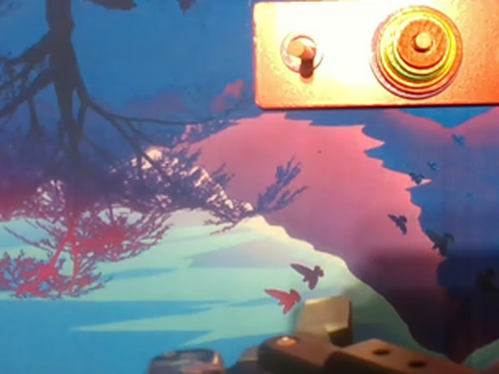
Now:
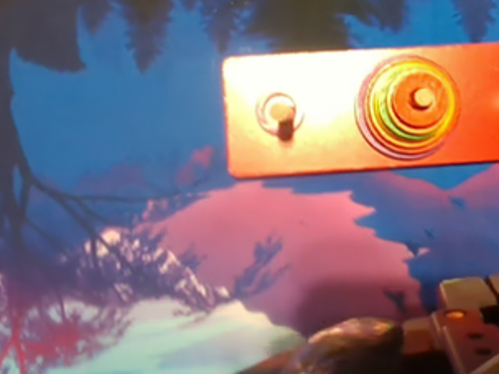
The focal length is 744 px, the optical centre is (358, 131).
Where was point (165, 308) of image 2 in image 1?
[198, 217]
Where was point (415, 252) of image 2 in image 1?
[418, 182]
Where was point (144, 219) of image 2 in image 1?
[182, 141]
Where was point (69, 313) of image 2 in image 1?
[117, 217]
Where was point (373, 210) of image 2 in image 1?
[382, 143]
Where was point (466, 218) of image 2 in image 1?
[466, 154]
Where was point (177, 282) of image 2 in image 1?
[208, 196]
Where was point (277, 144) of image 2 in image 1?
[299, 80]
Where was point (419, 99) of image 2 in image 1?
[420, 43]
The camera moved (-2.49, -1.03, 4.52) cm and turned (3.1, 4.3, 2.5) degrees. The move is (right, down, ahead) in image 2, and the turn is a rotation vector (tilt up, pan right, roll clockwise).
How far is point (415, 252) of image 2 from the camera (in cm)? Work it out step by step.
In image 1: (418, 182)
Lens distortion: small
Without the rotation = (418, 182) rotated by (-3.1, -4.3, -2.5) degrees = (365, 221)
Disparity in x = 365 - 415 = -50 px
Pixels from centre = 365 - 358 = 7 px
Depth = (focal length × move right - pixels from centre × move ahead) / disparity = (744 × (-2.49) - 7 × 4.52) / (-50) = (-1852.56 - 31.64) / (-50) = -1884.2 / (-50) = 37.7 cm
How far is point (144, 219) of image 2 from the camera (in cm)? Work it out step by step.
In image 1: (182, 141)
Lens distortion: small
Without the rotation = (182, 141) rotated by (-3.1, -4.3, -2.5) degrees = (123, 191)
Disparity in y = 191 - 219 = -28 px
Pixels from centre = 191 - 131 = 60 px
Depth = (focal length × move down - pixels from centre × move ahead) / disparity = (744 × (-1.03) - 60 × 4.52) / (-28) = (-766.32 - 271.2) / (-28) = -1037.52 / (-28) = 37.1 cm
